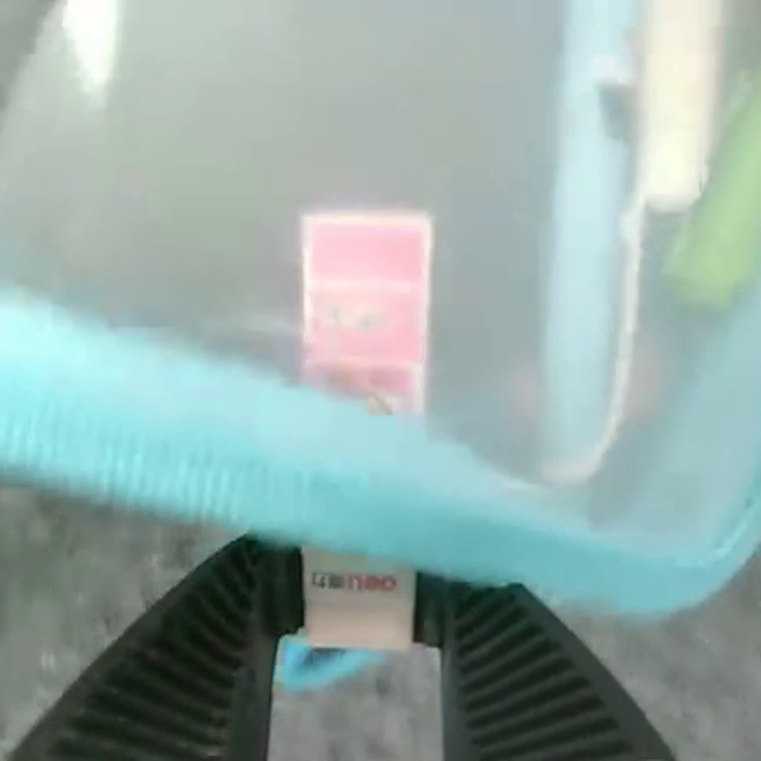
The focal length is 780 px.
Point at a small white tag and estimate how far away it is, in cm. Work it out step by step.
Pixel: (357, 588)
Edge pixels: (305, 598), (414, 605)
Size in the image = sqrt((414 - 305)**2 + (605 - 598)**2) = 109 px
Actual size ~ 1.7 cm
Depth = focal length * actual size / size in the image = 780 * 1.7 / 109 = 12.2 cm
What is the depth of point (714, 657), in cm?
19.6
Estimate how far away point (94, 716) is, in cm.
8.4
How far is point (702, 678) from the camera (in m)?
0.198
